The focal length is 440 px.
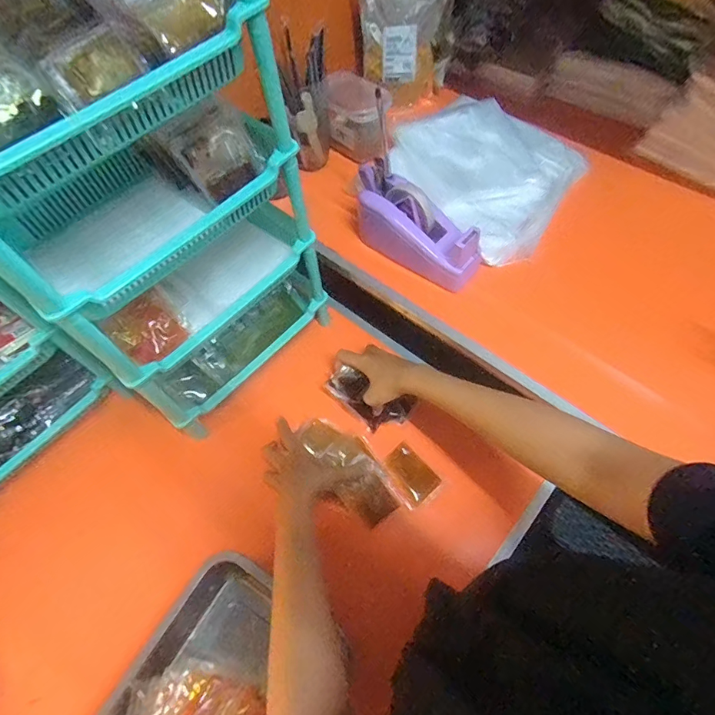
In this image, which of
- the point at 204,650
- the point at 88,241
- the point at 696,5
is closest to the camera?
the point at 88,241

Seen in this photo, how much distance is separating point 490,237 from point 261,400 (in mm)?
461

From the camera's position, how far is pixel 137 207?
1.631ft

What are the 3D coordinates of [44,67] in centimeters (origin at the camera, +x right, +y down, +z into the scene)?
(-23.7, -22.0, 33.5)

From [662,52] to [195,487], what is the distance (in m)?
1.054

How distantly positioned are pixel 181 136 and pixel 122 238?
0.445 feet

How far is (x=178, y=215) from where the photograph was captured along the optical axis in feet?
1.690

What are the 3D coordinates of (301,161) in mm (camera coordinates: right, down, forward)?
(-99, -346, 779)

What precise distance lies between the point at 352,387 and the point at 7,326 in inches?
18.38

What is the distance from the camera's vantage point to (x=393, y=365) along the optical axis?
618 mm

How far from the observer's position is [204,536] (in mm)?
670

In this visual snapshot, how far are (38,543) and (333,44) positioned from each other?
3.311 feet

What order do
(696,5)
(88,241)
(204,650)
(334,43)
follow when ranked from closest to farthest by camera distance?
(88,241)
(204,650)
(696,5)
(334,43)

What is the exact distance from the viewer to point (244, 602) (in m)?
0.570

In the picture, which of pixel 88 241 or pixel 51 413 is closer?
pixel 88 241

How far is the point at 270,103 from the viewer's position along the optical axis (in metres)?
0.435

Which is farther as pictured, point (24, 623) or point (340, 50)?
point (340, 50)

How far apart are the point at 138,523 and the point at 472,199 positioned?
2.398 ft

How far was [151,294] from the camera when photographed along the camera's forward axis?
1.847ft

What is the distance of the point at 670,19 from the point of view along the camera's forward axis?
690 mm

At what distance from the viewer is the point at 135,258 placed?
0.507 m

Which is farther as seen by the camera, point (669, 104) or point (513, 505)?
point (669, 104)

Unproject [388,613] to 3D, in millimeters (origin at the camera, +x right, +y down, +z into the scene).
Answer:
(37, 305, 525)
